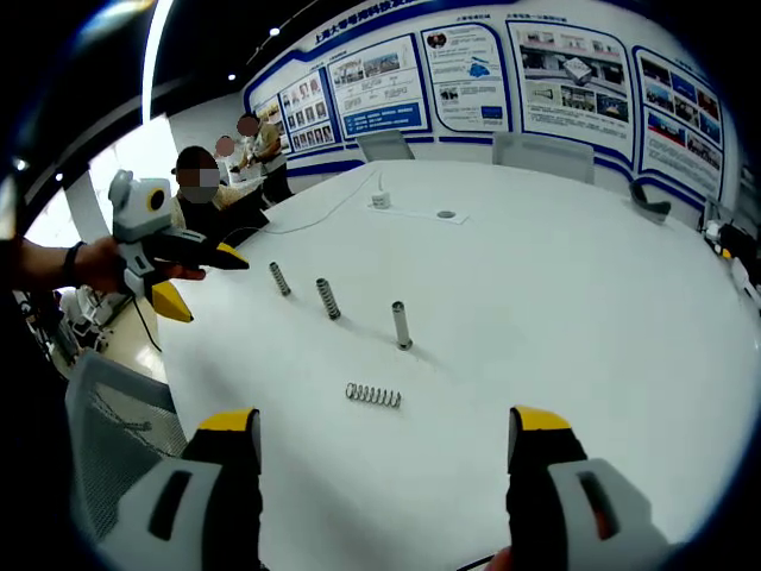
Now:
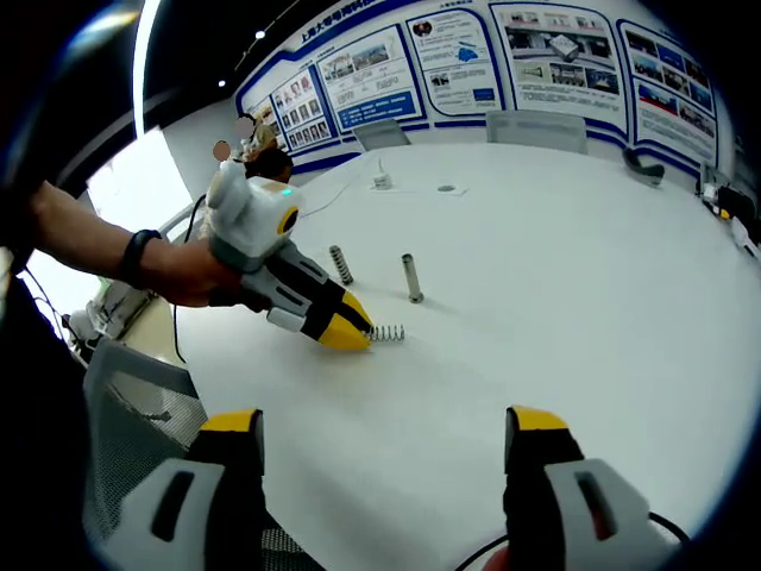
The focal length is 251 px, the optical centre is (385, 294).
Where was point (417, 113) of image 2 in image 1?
[423, 126]
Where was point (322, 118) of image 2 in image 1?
[328, 122]
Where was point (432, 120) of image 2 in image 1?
[437, 134]
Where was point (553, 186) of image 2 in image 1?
[557, 220]
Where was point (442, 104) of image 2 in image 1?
[449, 118]
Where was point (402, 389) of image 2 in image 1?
[382, 444]
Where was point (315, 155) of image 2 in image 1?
[317, 159]
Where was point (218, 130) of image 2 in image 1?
[224, 123]
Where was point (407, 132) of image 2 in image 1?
[410, 144]
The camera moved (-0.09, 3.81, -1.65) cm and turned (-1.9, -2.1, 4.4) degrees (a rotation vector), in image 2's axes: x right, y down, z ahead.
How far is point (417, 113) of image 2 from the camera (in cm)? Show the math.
Match in image 1: (423, 126)
Lens distortion: too large to triangulate
Depth by eye ≈ 190.4 cm
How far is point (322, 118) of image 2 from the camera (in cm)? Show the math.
Match in image 1: (328, 122)
Lens distortion: too large to triangulate
Depth by eye ≈ 251.0 cm
